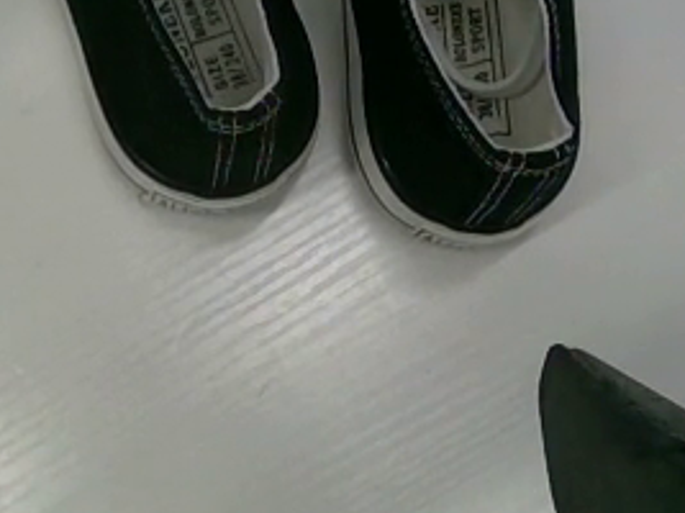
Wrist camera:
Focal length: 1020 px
depth of the surface at (537, 173)
Measure in centimetres. Format: JSON
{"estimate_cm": 23.4}
depth of the surface at (78, 116)
Measure in centimetres. Format: JSON
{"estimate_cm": 30.3}
depth of the surface at (345, 227)
Measure in centimetres. Format: JSON
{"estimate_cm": 30.5}
depth of the surface at (216, 39)
Measure in centimetres. Format: JSON
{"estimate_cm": 26.9}
